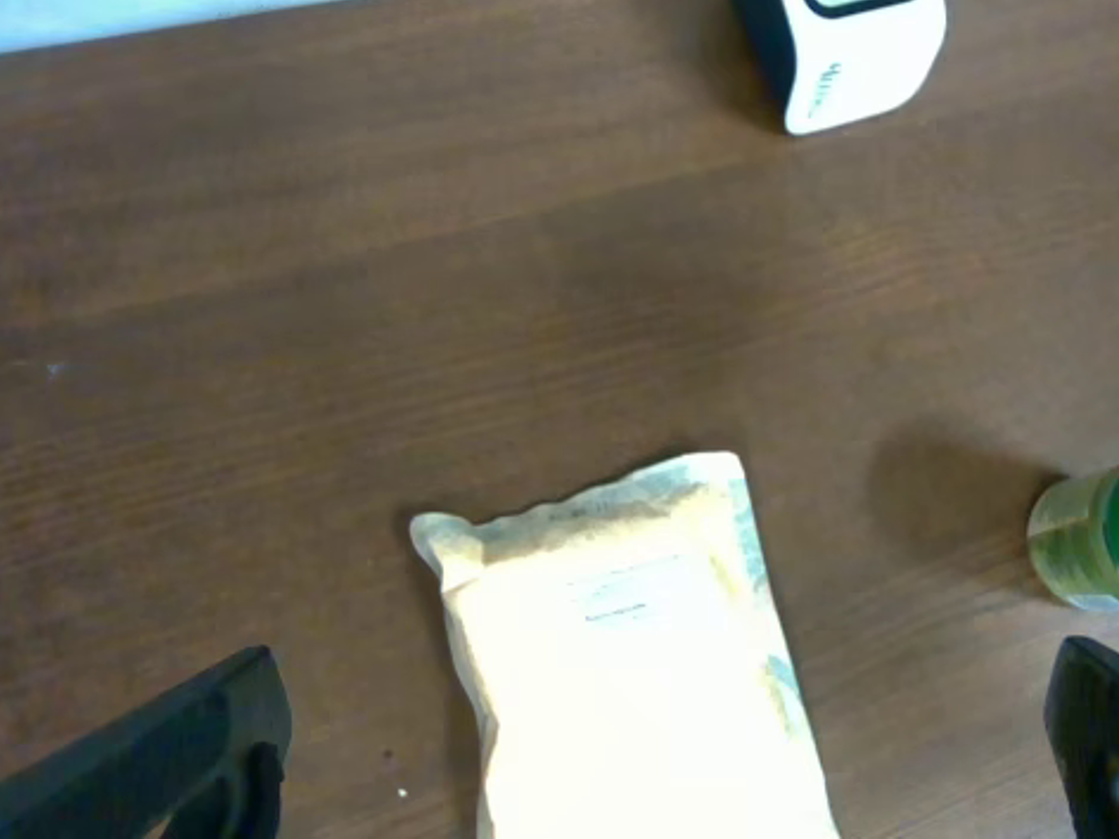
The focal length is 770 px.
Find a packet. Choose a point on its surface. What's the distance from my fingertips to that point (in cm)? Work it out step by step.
Where the fingertips would meet: pixel (664, 686), depth ≈ 9.5 cm
Packet: pixel (615, 626), depth ≈ 32.5 cm
Forward = object depth - fingertip depth = 32.5 - 9.5 = 23.0 cm
Right of the fingertips ≈ -2.3 cm
Down from the fingertips ≈ 5.6 cm
Total distance = √(forward² + right² + down²) = √(23.0² + (-2.3)² + 5.6²) = 23.8 cm
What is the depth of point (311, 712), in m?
0.318
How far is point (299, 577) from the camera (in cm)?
33.1
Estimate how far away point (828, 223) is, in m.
0.419
